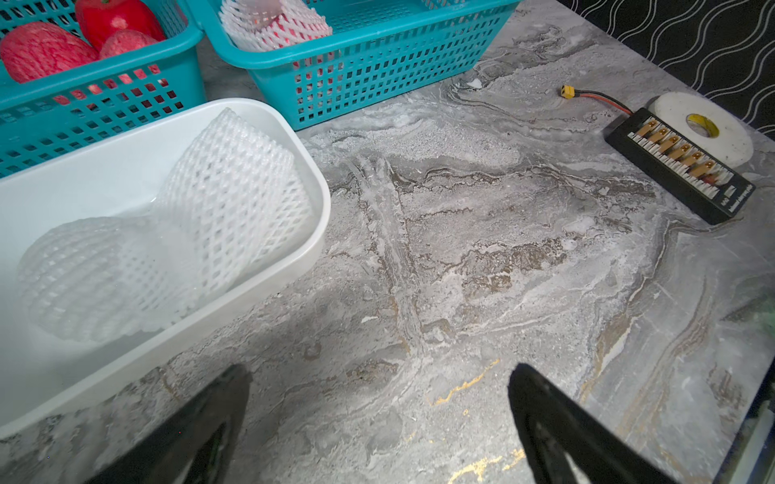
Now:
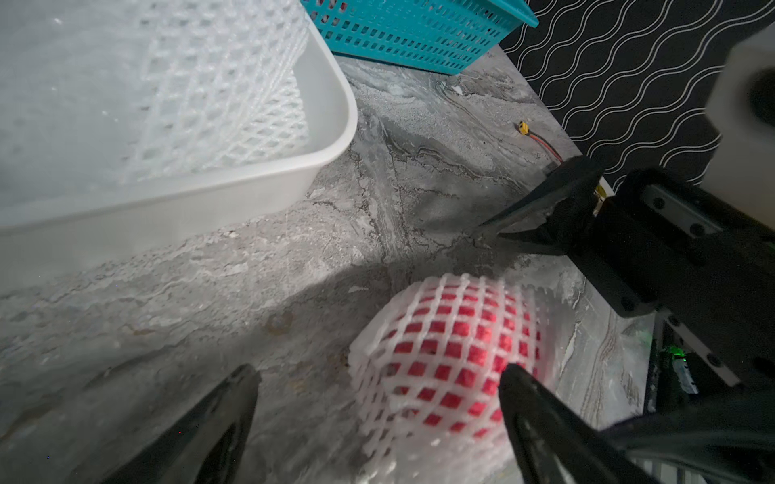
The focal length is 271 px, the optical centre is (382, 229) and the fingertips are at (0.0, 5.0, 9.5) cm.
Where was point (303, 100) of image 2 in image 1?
[305, 191]
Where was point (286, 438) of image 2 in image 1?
[322, 427]
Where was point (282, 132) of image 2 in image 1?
[295, 219]
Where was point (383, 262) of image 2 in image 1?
[390, 292]
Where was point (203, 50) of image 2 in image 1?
[226, 209]
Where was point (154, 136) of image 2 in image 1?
[215, 265]
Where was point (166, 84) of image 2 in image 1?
[213, 238]
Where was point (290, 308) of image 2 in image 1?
[319, 341]
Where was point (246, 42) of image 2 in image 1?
[249, 189]
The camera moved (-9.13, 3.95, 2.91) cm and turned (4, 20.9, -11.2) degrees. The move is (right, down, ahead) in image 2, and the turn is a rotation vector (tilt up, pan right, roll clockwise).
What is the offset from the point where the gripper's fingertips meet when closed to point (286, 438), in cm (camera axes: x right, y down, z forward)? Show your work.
Same point in image 1: (322, 427)
Lens distortion: small
Corrected for the turn = (322, 427) rotated by (-4, -20.9, 11.2) degrees = (141, 473)
Disparity in x = 141 − 286 = -145 px
Pixels from centre = 141 − 382 = -241 px
Depth = (focal length × move right − pixels from centre × move ahead) / disparity = (271 × (-9.13) − (-241) × 2.91) / (-145) = (-2474.23 − (-701.31)) / (-145) = -1772.92 / (-145) = 12.2 cm
Right of the camera ≈ -4.3 cm
Down from the camera ≈ 8.8 cm
From the fingertips = (right, down, depth) − fingertips = (-4.3, 8.8, 12.2) − (0.0, 5.0, 9.5) = (-4.3, 3.8, 2.7) cm
Would the fingertips close on that exact spot? no
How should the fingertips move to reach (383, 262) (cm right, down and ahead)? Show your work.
Same point in image 1: (390, 292)
Lens distortion: small
Corrected for the turn = (390, 292) rotated by (-4, -20.9, 11.2) degrees = (271, 308)
Disparity in x = 271 − 383 = -112 px
Pixels from centre = 271 − 382 = -111 px
Depth = (focal length × move right − pixels from centre × move ahead) / disparity = (271 × (-9.13) − (-111) × 2.91) / (-112) = (-2474.23 − (-323.01)) / (-112) = -2151.22 / (-112) = 19.2 cm
Right of the camera = (x − centre x) × depth / focal length = (383 − 382) × 19.2 / 271 = 0.1 cm
Down from the camera = (y − centre y) × depth / focal length = (262 − 229) × 19.2 / 271 = 2.3 cm
From the fingertips = (right, down, depth) − fingertips = (0.1, 2.3, 19.2) − (0.0, 5.0, 9.5) = (0.1, -2.7, 9.7) cm
Would the fingertips close on that exact spot? no
